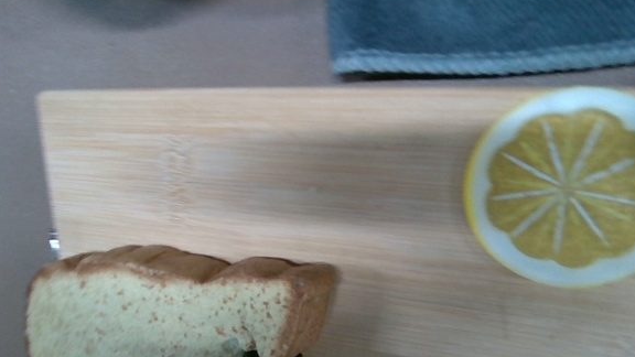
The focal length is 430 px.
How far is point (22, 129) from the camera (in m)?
0.20
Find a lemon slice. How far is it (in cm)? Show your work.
Location: (557, 190)
Edges: (557, 92), (557, 285)
Size in the image = 285 - 92 = 193 px
True size ~ 5.8 cm
Depth = focal length * true size / size in the image = 430 * 5.8 / 193 = 12.9 cm
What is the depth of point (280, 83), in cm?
15.7
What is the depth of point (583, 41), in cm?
12.2
